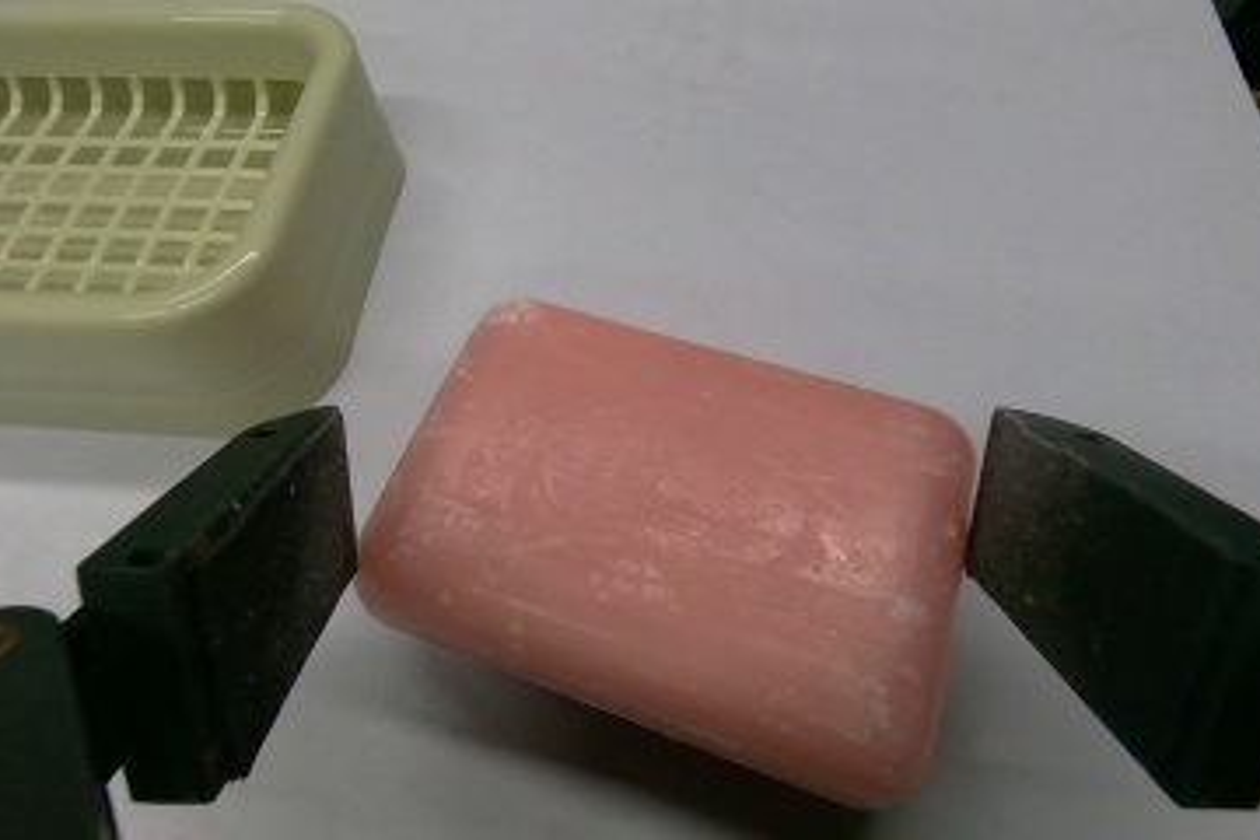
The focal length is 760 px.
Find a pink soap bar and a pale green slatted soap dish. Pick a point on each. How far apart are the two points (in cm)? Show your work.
Pink soap bar: at (666, 519), depth ≈ 8.1 cm
Pale green slatted soap dish: at (131, 166), depth ≈ 15.9 cm
Difference across the image ≈ 12.3 cm
Depth difference = 15.9 - 8.1 = 7.8 cm
Straight-line distance = sqrt(difference across the image^2 + depth difference^2) = sqrt(12.3^2 + 7.8^2) = 14.6 cm
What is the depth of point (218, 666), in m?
0.066
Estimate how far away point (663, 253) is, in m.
0.160
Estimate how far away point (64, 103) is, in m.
0.171
